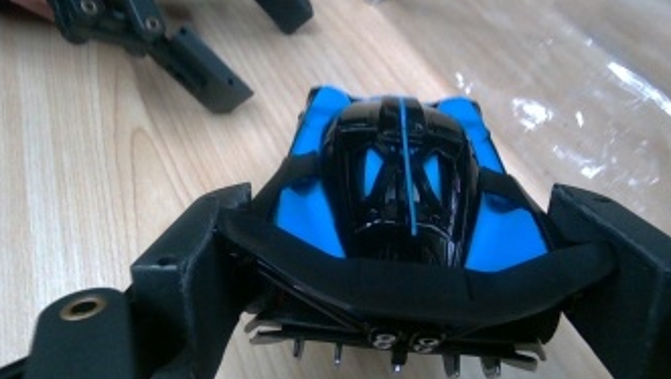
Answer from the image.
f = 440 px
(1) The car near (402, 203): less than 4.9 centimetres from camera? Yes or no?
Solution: No.
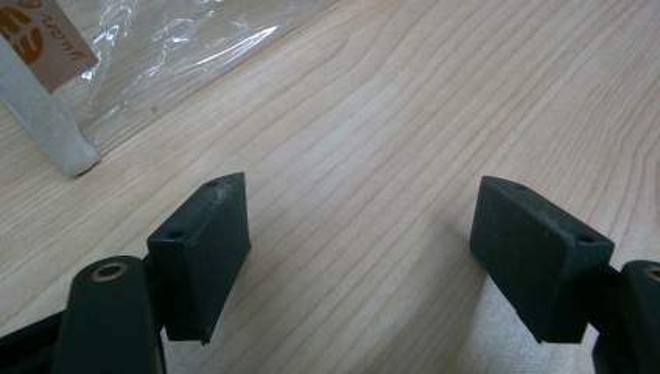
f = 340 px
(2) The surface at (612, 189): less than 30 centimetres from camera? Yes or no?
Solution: Yes.
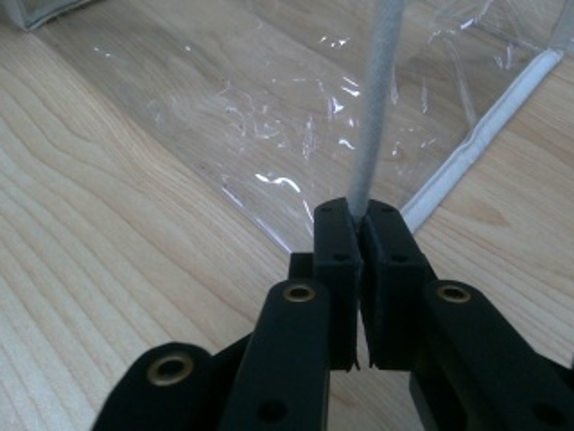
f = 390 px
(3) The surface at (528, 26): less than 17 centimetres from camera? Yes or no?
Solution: No.
